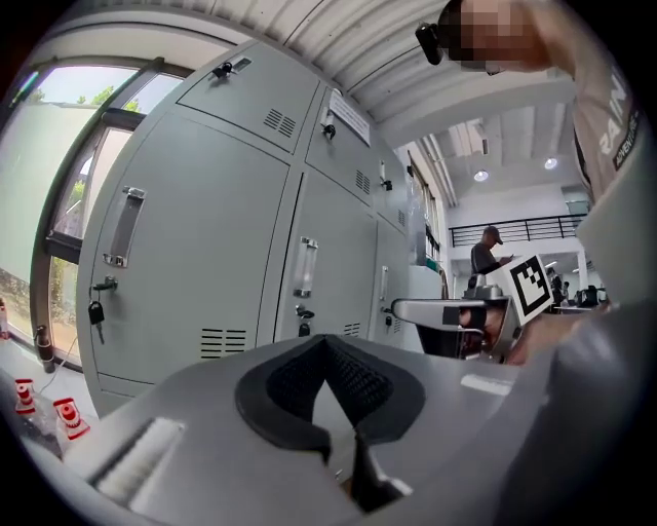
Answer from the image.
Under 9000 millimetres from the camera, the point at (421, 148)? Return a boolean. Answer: True
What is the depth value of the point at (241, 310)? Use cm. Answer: The point at (241, 310) is at a depth of 21.7 centimetres.
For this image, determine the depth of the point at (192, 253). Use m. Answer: The camera sees the point at (192, 253) at a depth of 0.176 metres.
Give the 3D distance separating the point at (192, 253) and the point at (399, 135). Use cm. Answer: The distance separating the point at (192, 253) and the point at (399, 135) is roughly 197.5 centimetres.
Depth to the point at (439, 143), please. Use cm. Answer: The point at (439, 143) is at a depth of 371.7 centimetres.
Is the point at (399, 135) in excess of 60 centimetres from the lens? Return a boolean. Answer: True
